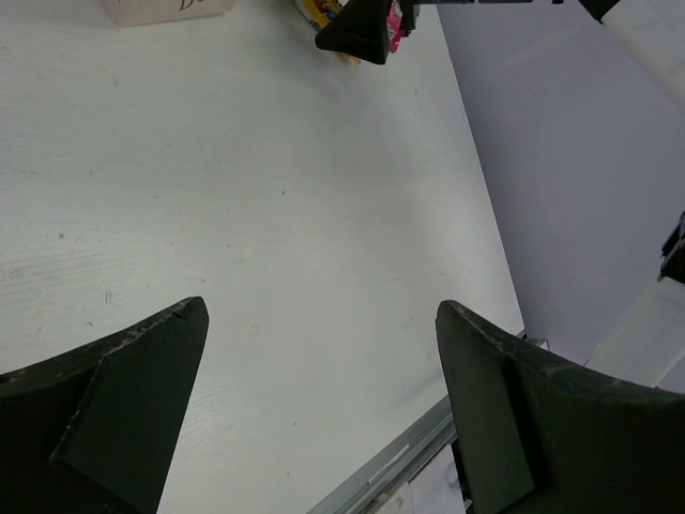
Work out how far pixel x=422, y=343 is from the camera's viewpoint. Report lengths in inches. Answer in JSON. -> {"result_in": 19.7}
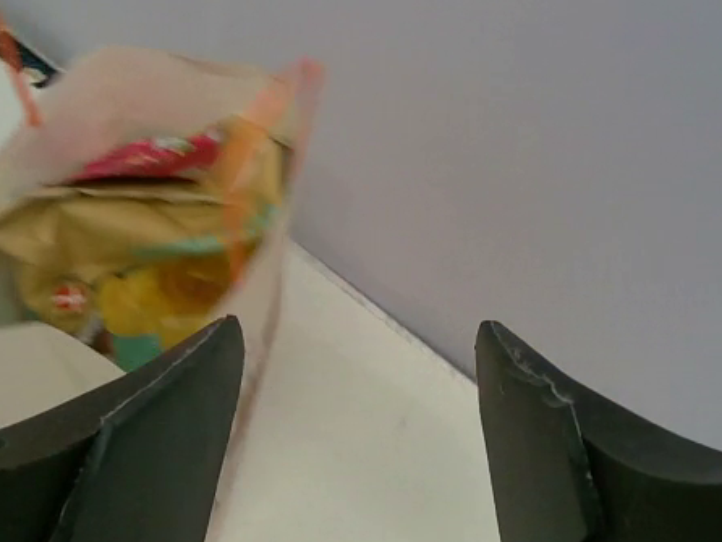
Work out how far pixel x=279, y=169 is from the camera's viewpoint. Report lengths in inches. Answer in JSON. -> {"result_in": 14.6}
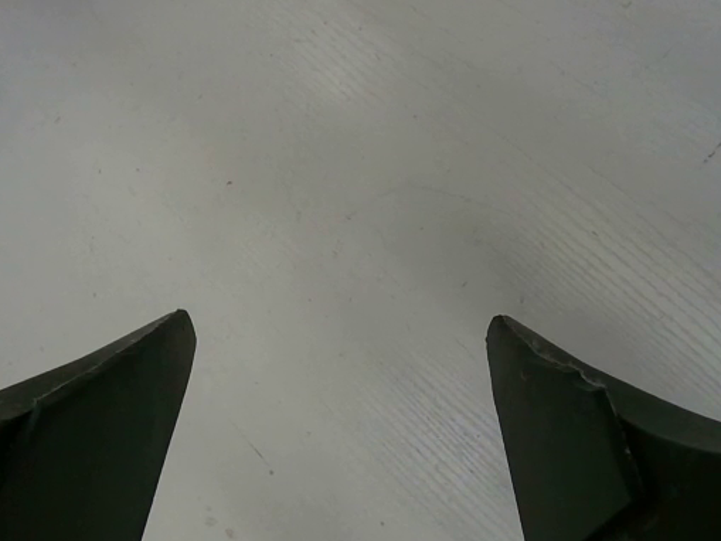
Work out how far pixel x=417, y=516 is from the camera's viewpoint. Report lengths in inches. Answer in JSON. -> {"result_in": 11.4}
